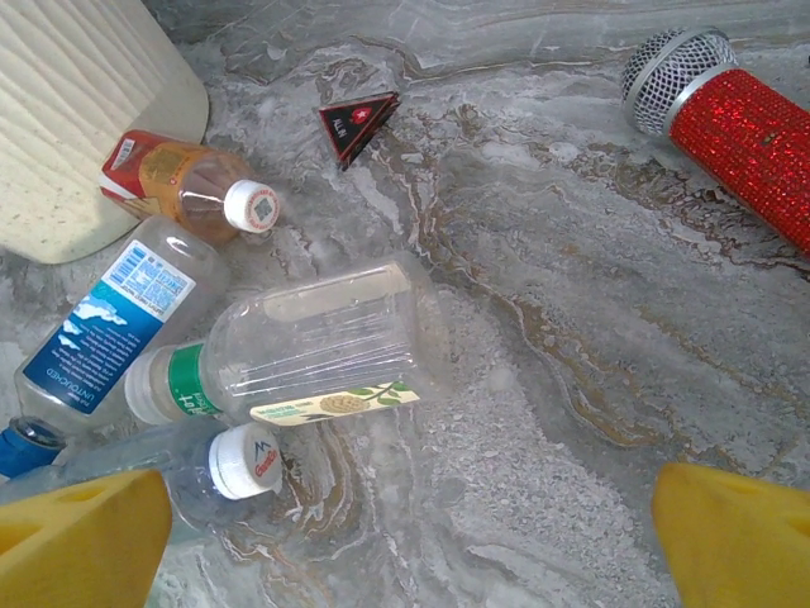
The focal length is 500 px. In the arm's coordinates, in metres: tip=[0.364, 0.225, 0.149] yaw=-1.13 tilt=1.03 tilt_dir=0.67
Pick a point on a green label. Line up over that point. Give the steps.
Green label: at (184, 366)
Going straight down, the gripper lands at: (525, 547)
Offset right in the image ≈ -0.143 m
Offset up in the image ≈ 0.081 m
Image right, in the arm's axes = (cos(yaw), sin(yaw)) = (cos(-1.13), sin(-1.13)) = (0.427, -0.904)
Image up, in the arm's axes = (-sin(yaw), cos(yaw)) = (0.904, 0.427)
Move = offset right · image right + offset up · image up = -0.143 · (0.427, -0.904) + 0.081 · (0.904, 0.427) = (0.012, 0.164) m
Goal = tip + move = (0.364, 0.225) + (0.012, 0.164) = (0.376, 0.389) m
Distance to move = √(0.012² + 0.164²) = 0.164 m
Lined up already (within 0.02 m)? 0.164 ≥ 0.02, so no
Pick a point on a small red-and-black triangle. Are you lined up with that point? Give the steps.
Small red-and-black triangle: at (352, 120)
Going straight down, the gripper lands at: (525, 547)
Offset right in the image ≈ -0.078 m
Offset up in the image ≈ 0.267 m
Image right, in the arm's axes = (cos(yaw), sin(yaw)) = (cos(-1.13), sin(-1.13)) = (0.427, -0.904)
Image up, in the arm's axes = (-sin(yaw), cos(yaw)) = (0.904, 0.427)
Move = offset right · image right + offset up · image up = -0.078 · (0.427, -0.904) + 0.267 · (0.904, 0.427) = (0.208, 0.185) m
Goal = tip + move = (0.364, 0.225) + (0.208, 0.185) = (0.572, 0.410) m
Distance to move = √(0.208² + 0.185²) = 0.278 m
Lined up (within 0.02 m)? 0.278 ≥ 0.02, so no
